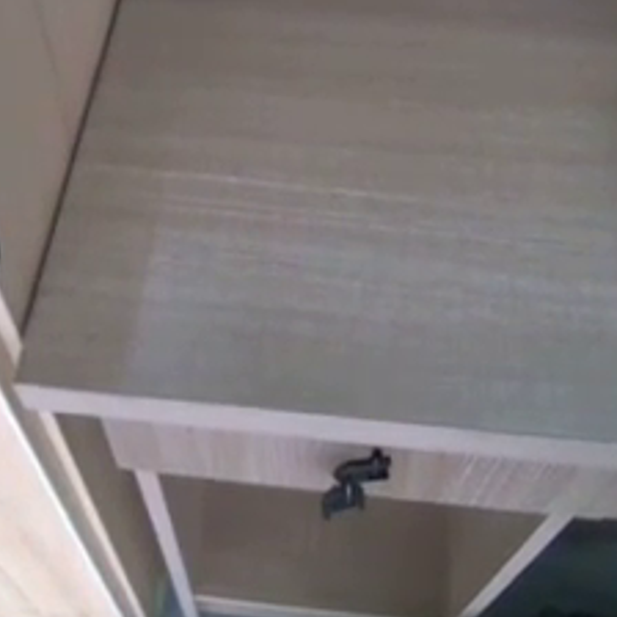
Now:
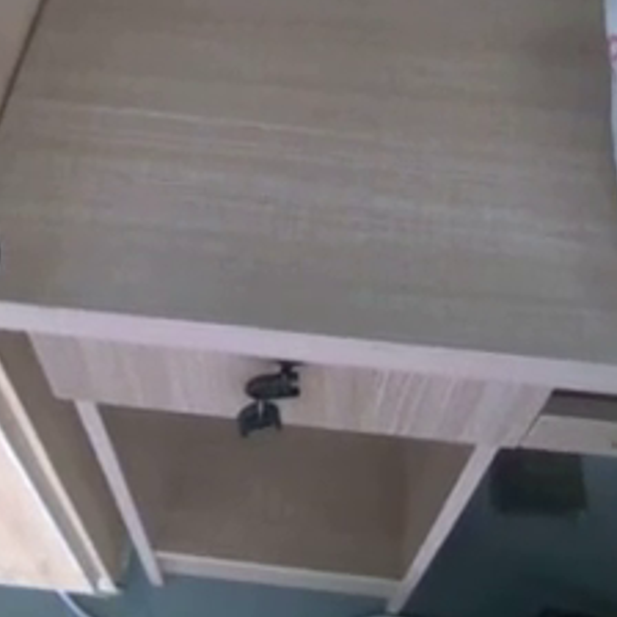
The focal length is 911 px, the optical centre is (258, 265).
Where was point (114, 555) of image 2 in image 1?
[151, 598]
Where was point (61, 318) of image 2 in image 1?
[141, 406]
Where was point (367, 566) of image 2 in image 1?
[411, 610]
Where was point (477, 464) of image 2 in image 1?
[548, 529]
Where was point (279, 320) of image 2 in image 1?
[372, 409]
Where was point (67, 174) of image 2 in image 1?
[141, 248]
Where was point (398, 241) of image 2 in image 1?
[495, 319]
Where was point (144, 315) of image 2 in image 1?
[233, 405]
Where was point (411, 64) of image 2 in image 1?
[494, 122]
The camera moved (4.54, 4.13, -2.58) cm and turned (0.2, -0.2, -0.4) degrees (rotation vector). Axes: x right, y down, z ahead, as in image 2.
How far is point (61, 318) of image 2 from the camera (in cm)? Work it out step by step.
In image 1: (141, 406)
Lens distortion: small
Without the rotation = (141, 406) rotated by (-0.2, 0.2, 0.4) degrees = (143, 408)
Shift in y = 408 - 318 = 90 px
Pixels from centre = 408 - 265 = 143 px
Depth = (focal length * move down - pixels from centre * move ahead) / shift = (911 * 4.13 - 143 * (-2.58)) / 90 = (3762.43 - (-368.94)) / 90 = 4131.37 / 90 = 45.9 cm
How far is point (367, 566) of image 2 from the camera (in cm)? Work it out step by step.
In image 1: (411, 610)
Lens distortion: small
Without the rotation = (411, 610) rotated by (-0.2, 0.2, 0.4) degrees = (412, 615)
Shift in y = 615 - 566 = 49 px
Pixels from centre = 615 - 265 = 350 px
Depth = (focal length * move down - pixels from centre * move ahead) / shift = (911 * 4.13 - 350 * (-2.58)) / 49 = (3762.43 - (-903)) / 49 = 4665.43 / 49 = 95.2 cm
